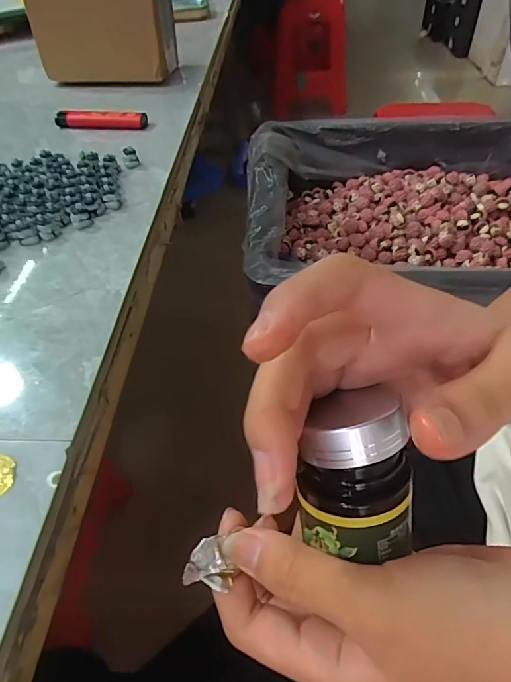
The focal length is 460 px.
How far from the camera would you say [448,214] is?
2.096ft

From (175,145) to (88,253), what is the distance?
0.501 ft

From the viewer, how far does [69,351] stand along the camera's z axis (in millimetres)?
211

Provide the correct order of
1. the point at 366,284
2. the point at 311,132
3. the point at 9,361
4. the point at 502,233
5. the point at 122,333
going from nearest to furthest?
the point at 366,284 → the point at 9,361 → the point at 122,333 → the point at 502,233 → the point at 311,132

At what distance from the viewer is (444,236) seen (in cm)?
59.6

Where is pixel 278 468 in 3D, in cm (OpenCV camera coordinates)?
(0.7, 3.6, 13.0)

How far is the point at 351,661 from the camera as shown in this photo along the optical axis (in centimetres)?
15.5

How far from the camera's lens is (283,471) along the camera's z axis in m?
0.130

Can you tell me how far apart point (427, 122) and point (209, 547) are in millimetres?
745

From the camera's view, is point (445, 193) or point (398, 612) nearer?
point (398, 612)

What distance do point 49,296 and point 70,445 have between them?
0.097 metres

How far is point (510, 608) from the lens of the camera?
13.9 centimetres

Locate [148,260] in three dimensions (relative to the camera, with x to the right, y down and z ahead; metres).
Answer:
(-0.065, -0.049, 0.277)

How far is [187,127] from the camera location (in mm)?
405

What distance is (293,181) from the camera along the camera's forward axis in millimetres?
741

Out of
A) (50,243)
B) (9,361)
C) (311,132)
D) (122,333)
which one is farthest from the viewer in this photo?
(311,132)

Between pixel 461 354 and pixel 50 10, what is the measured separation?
486 mm

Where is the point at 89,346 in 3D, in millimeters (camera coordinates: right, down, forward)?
(-77, 3, 213)

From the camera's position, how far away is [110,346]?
0.719 ft

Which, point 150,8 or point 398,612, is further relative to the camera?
point 150,8

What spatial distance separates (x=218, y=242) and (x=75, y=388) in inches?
28.17

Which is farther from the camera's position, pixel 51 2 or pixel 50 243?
pixel 51 2

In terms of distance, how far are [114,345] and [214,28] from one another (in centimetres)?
63.0
